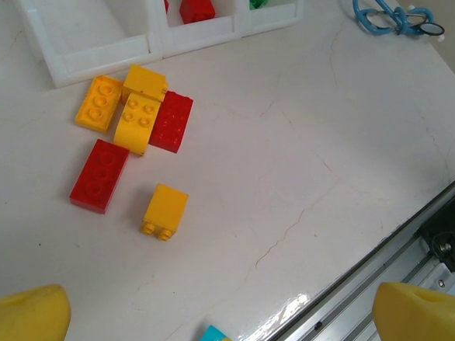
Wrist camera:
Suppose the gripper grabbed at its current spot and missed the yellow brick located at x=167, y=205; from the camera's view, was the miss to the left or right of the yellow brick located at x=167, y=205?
Right.
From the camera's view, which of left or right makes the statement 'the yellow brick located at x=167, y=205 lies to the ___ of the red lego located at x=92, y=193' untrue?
Left.
